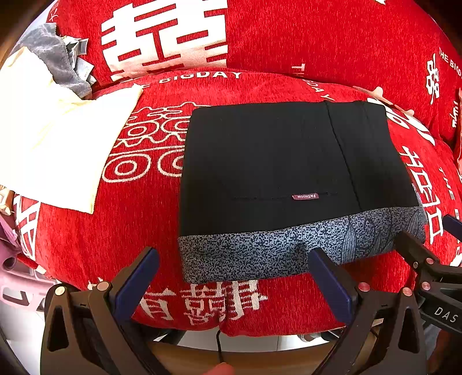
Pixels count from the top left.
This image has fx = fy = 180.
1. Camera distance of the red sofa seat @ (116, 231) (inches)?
That's 6.7 inches.
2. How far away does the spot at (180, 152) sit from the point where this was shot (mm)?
Somewhere near 220 millimeters.
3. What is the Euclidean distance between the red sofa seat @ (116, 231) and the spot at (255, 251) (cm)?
They're about 16.0 centimeters apart.
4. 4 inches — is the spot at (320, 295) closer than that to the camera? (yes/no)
No.
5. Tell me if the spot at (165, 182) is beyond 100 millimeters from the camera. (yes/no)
Yes.
